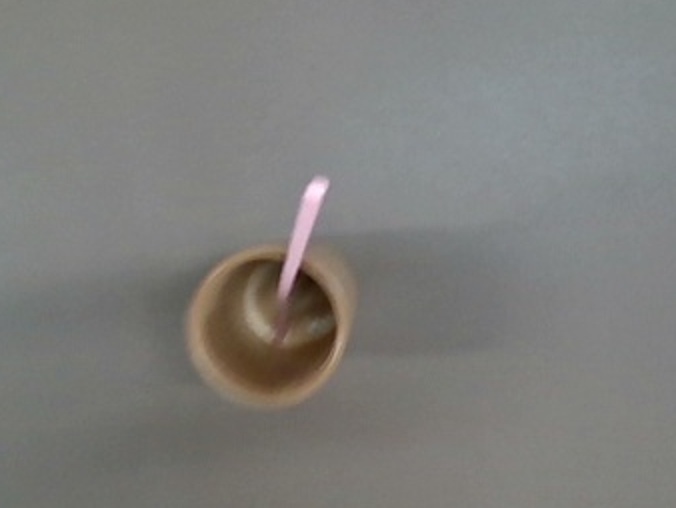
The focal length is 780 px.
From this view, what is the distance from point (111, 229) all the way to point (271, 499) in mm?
213

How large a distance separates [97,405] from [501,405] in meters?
0.277

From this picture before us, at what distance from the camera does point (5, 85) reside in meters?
0.521

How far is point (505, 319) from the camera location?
0.510 meters

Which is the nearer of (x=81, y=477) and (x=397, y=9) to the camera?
(x=397, y=9)

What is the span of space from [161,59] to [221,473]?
0.279 meters

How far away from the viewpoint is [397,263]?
0.513m

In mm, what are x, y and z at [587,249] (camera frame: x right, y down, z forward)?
(164, -3, 503)

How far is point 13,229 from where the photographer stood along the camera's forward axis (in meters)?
0.529

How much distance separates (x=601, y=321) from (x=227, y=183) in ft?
0.865

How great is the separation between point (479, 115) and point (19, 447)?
15.21 inches

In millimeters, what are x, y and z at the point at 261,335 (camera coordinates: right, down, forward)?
(-49, 53, 505)

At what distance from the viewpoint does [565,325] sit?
19.98 inches

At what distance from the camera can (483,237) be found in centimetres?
50.7

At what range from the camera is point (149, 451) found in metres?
0.535

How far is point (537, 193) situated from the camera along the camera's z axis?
1.649 feet

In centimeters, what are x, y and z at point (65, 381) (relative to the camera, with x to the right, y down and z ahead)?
(-18.6, 8.8, 53.5)

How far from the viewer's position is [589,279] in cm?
50.4

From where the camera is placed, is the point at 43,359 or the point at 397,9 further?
the point at 43,359

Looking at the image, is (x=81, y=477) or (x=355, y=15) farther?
(x=81, y=477)

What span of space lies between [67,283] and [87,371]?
61mm
